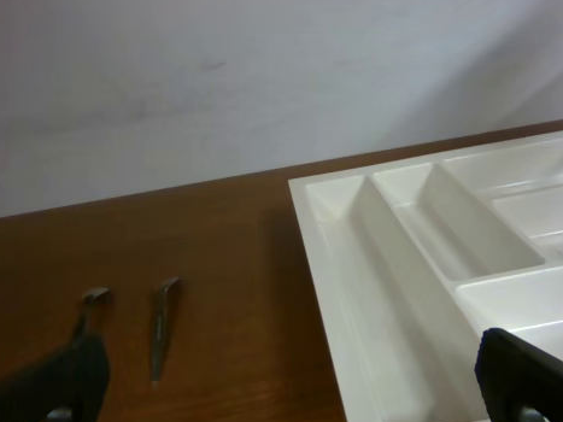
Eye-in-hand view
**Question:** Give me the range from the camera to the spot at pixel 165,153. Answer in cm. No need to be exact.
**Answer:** 59 centimeters

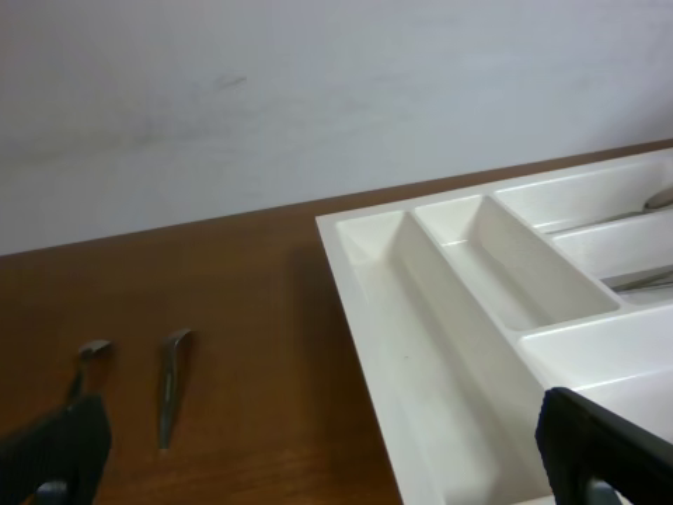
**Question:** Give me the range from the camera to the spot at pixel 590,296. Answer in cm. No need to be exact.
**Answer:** 31 centimeters

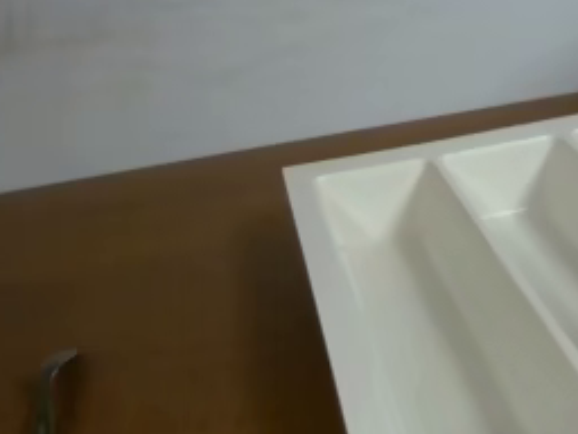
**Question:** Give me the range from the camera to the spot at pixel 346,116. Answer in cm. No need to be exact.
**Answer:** 61 centimeters

